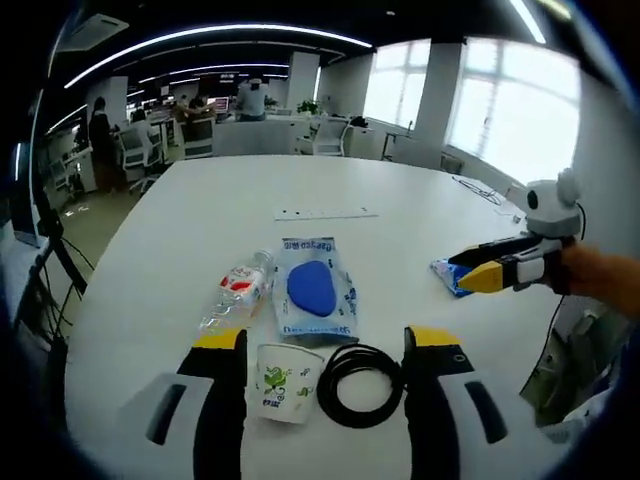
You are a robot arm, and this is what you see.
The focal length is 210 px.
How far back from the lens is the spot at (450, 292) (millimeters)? 366 mm
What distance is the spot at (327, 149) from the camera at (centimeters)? 248.4 cm
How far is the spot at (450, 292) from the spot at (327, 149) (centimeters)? 245.5 cm
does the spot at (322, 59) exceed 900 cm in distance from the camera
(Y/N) N
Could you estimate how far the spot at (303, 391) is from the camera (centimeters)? 16.2 cm
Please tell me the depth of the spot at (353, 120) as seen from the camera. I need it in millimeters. 3144 mm
